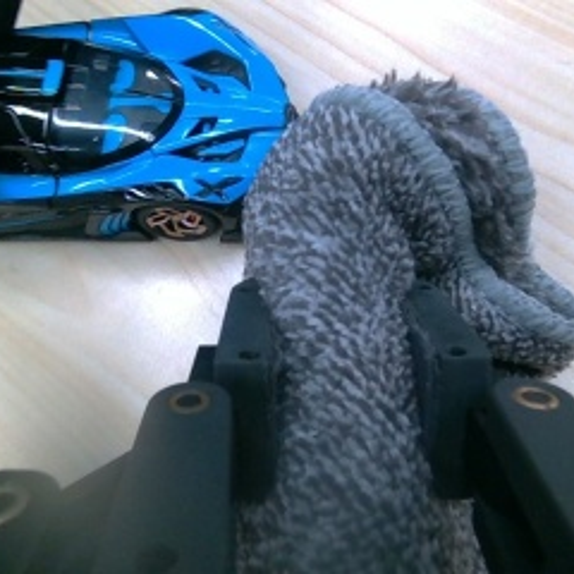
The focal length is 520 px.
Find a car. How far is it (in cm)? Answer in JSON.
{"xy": [130, 111], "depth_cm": 14.1}
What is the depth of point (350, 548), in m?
0.059
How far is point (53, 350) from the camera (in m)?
0.144
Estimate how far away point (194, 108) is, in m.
0.143
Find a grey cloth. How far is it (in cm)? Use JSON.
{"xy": [391, 197], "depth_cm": 7.4}
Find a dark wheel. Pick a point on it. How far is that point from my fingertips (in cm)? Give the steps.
Where the fingertips would meet: at (325, 316), depth ≈ 11.2 cm
Dark wheel: at (178, 221), depth ≈ 14.3 cm
Ahead = object depth - fingertip depth = 14.3 - 11.2 = 3.1 cm
Right of the fingertips ≈ -3.8 cm
Down from the fingertips ≈ -2.4 cm
Total distance = √(ahead² + right² + down²) = √(3.1² + (-3.8)² + (-2.4)²) = 5.5 cm
